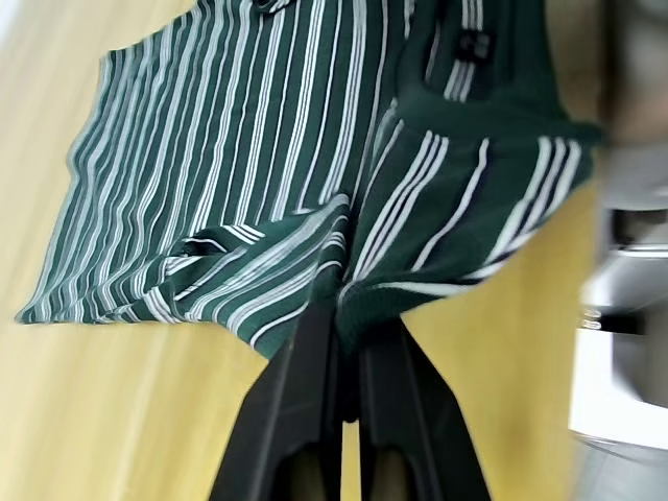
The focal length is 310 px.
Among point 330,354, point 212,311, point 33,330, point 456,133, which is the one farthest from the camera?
point 33,330

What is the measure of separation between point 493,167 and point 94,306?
0.975ft

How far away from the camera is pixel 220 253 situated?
213 mm

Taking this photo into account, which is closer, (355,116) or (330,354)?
(330,354)

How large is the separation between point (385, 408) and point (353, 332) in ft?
0.06

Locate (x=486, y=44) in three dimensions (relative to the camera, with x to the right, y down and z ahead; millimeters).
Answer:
(69, -106, 147)

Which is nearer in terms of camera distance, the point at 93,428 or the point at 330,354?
the point at 330,354

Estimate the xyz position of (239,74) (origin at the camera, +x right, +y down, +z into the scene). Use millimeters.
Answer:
(-82, -162, 261)

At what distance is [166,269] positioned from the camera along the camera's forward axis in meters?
0.22

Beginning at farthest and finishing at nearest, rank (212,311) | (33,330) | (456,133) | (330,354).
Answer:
(33,330)
(212,311)
(456,133)
(330,354)

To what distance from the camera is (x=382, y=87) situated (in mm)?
179

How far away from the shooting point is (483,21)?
0.506 feet

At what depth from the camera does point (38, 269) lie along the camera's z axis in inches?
12.28

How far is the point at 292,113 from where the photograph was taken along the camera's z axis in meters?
0.22

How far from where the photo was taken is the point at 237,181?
0.749ft

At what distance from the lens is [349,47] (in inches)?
8.10

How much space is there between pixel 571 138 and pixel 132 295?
277mm

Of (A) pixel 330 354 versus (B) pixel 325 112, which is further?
(B) pixel 325 112

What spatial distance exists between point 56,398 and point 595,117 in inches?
15.63

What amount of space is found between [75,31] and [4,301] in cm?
38.7

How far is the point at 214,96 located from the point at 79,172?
0.591 ft

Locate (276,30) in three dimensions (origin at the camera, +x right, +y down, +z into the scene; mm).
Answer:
(-50, -192, 252)

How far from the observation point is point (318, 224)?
174 millimetres
